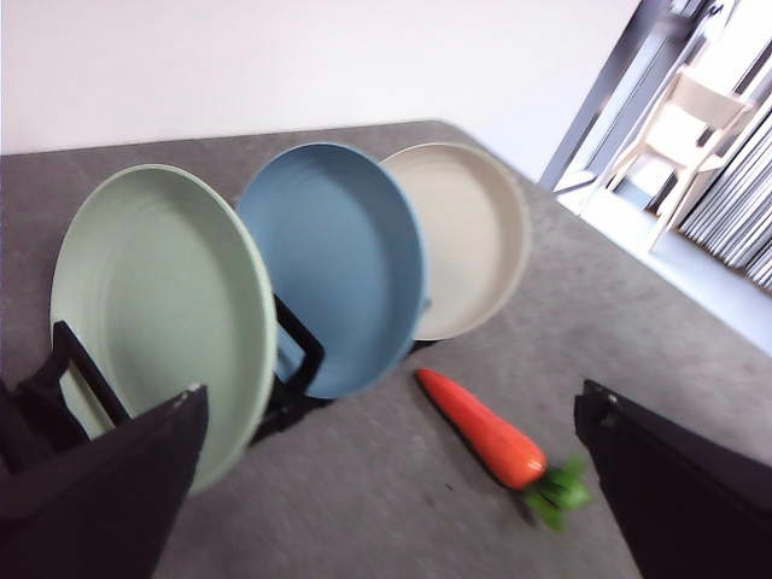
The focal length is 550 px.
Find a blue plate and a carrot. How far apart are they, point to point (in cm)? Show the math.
Blue plate: at (331, 222), depth ≈ 45.9 cm
Carrot: at (515, 461), depth ≈ 45.8 cm
Gap across the image ≈ 25.2 cm
Depth gap = 45.9 − 45.8 = 0.1 cm
Straight-line distance = √(gap across the image² + depth gap²) = √(25.2² + 0.1²) = 25.2 cm
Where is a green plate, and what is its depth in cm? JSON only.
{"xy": [162, 290], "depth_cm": 37.3}
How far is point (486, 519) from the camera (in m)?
0.449
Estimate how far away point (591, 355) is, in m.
0.667
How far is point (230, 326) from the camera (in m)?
0.337
